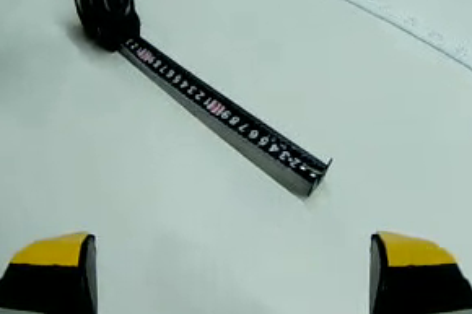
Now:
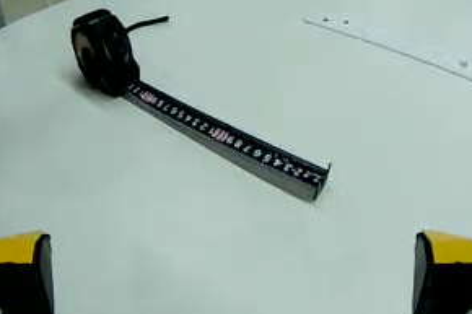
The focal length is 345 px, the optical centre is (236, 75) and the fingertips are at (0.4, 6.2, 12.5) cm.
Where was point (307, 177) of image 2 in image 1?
[304, 170]
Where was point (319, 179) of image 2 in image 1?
[317, 175]
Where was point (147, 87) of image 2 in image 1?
[145, 44]
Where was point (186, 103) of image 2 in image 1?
[183, 66]
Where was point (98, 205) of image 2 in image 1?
[76, 173]
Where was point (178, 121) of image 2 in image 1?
[173, 86]
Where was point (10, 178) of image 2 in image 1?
out of view
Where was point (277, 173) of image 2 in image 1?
[272, 160]
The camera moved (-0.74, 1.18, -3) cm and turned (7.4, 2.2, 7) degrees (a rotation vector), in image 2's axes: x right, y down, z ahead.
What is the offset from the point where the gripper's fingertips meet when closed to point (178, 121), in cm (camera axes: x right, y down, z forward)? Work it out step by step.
In image 1: (173, 86)
Lens distortion: small
With the camera's turn undone = (173, 86) rotated by (-7.4, -2.2, -7) degrees = (163, 140)
Shift in y = 140 − 121 = 19 px
Pixels from centre = 140 − 75 = 65 px
Depth = (focal length × move down − pixels from centre × move ahead) ÷ shift = (345 × 1.18 − 65 × (-3)) ÷ 19 = (407.1 − (-195)) ÷ 19 = 602.1 ÷ 19 = 31.7 cm
Right of the camera = (x − centre x) × depth ÷ focal length = (178 − 236) × 31.7 ÷ 345 = -5.3 cm
Down from the camera = (y − centre y) × depth ÷ focal length = (121 − 75) × 31.7 ÷ 345 = 4.2 cm
From the fingertips = (right, down, depth) − fingertips = (-5.3, 4.2, 31.7) − (0.4, 6.2, 12.5) = (-5.7, -2.0, 19.2) cm
Is that point where the fingertips would close? no
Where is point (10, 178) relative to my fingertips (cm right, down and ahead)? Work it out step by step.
In image 1: out of view, so can't triangulate
Depth ≈ 25.9 cm
Right of the camera ≈ -20.9 cm
Down from the camera ≈ 9.5 cm
From the fingertips = (right, down, depth) − fingertips = (-20.9, 9.5, 25.9) − (0.4, 6.2, 12.5) = (-21.3, 3.3, 13.4) cm
Is that point where the fingertips would close? no
